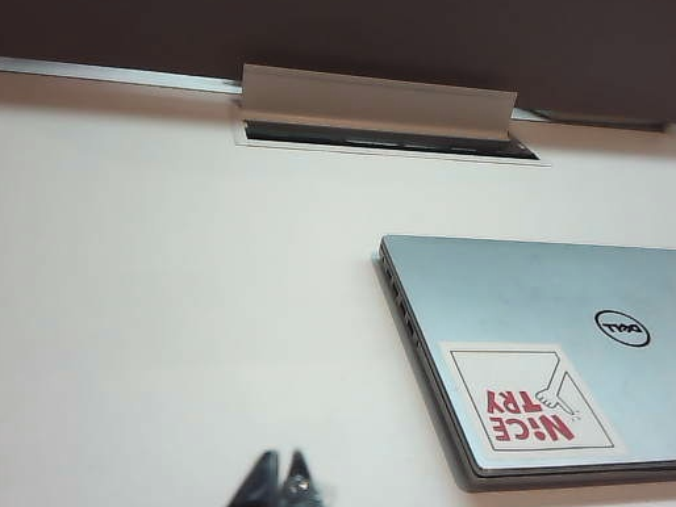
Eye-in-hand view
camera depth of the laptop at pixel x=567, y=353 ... 41cm
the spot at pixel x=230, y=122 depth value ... 70cm
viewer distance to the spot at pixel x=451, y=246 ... 50cm
